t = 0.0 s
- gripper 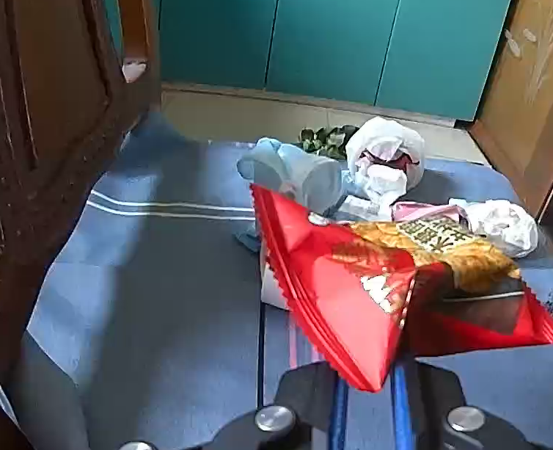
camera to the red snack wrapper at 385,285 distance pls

About 10.5 centimetres

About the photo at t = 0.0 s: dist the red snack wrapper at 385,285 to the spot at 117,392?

About 20.5 centimetres

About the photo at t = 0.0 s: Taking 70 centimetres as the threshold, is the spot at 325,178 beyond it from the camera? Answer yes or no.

No

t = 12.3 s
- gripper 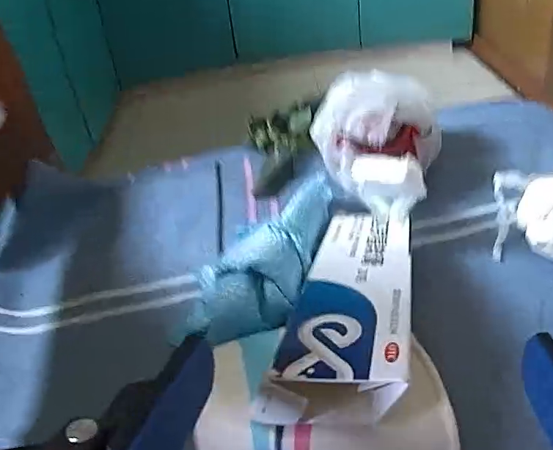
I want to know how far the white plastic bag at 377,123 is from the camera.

About 23.7 centimetres

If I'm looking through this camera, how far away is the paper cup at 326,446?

About 13.2 centimetres

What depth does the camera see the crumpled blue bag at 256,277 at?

About 19.9 centimetres

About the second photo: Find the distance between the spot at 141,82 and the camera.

About 146.0 centimetres

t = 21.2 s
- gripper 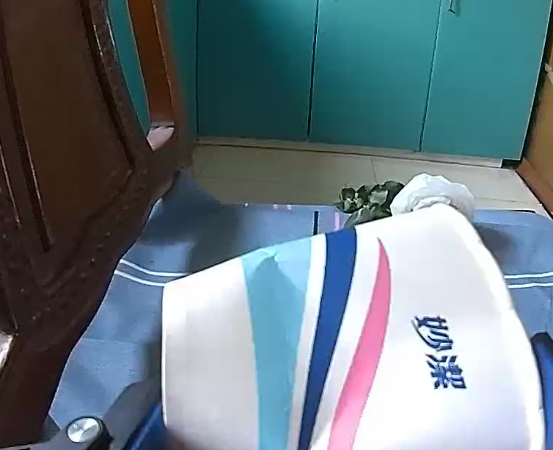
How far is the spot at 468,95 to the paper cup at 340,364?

About 162.8 centimetres

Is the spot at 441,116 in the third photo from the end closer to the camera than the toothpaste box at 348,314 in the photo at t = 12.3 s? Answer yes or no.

No

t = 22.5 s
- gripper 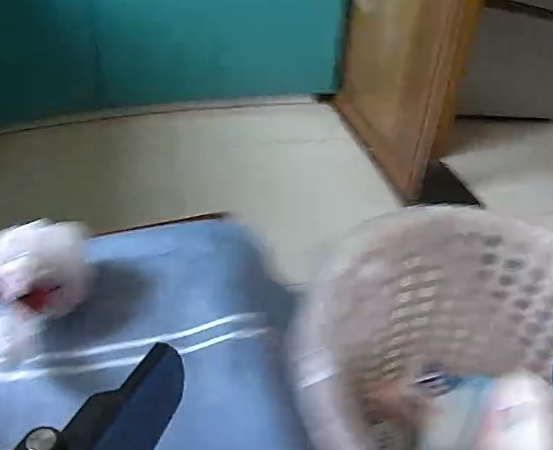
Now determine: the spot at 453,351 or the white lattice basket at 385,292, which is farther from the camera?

The spot at 453,351

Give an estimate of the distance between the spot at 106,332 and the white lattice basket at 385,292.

About 21.4 centimetres

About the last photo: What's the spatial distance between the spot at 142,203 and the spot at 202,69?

About 56.5 centimetres

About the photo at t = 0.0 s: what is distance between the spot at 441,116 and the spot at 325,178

About 154.5 centimetres

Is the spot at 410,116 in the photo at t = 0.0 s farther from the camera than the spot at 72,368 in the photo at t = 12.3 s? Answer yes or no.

Yes

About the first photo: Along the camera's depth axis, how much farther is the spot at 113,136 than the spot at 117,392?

About 9.5 centimetres

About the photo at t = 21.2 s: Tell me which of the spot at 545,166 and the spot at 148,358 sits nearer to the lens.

The spot at 148,358

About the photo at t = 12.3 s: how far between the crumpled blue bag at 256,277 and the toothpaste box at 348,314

About 6.1 centimetres

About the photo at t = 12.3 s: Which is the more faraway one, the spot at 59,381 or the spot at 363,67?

The spot at 363,67

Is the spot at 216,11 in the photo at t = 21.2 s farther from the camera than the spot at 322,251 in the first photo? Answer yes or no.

Yes

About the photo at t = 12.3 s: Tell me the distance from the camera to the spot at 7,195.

About 25.0 centimetres

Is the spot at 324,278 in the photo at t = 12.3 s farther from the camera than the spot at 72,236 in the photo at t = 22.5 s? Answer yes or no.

No

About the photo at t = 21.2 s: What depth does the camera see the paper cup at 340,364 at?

About 9.6 centimetres

